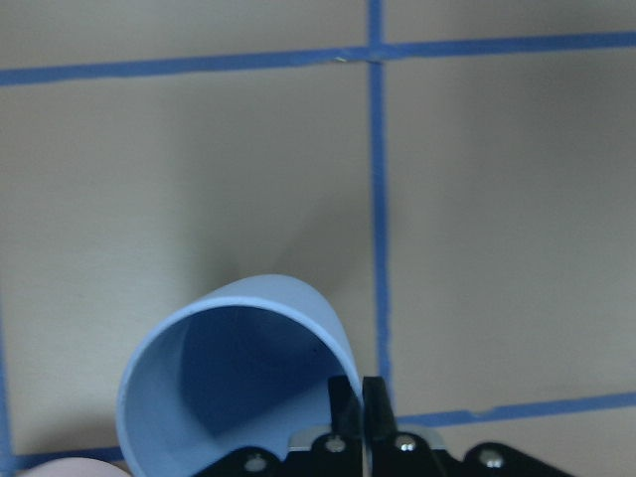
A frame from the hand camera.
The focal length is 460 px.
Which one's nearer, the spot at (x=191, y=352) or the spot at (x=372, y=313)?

The spot at (x=191, y=352).

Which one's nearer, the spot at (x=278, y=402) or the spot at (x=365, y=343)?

The spot at (x=278, y=402).

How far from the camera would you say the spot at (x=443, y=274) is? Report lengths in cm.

29.6 centimetres.

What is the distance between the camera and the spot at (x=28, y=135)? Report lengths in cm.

28.5 centimetres.

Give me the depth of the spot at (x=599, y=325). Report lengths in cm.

30.1 centimetres.

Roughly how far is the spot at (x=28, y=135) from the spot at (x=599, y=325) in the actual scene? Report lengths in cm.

38.4 centimetres.

